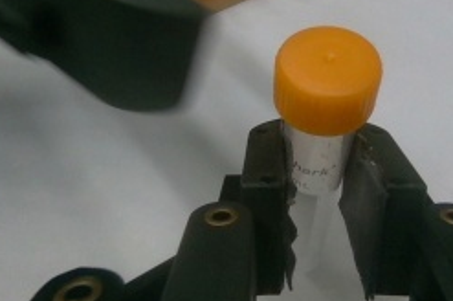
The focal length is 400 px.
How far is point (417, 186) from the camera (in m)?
0.071
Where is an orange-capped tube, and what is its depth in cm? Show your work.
Location: (329, 65)
Opposite edges: (276, 107), (372, 113)
Span in pixels = sqrt((372 - 276)^2 + (113 - 107)^2) = 96 px
Real span: about 1.6 cm
Distance from the camera = focal length * real span / span in pixels = 400 * 1.6 / 96 = 6.7 cm
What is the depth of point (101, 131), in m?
0.257
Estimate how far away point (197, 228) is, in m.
0.064
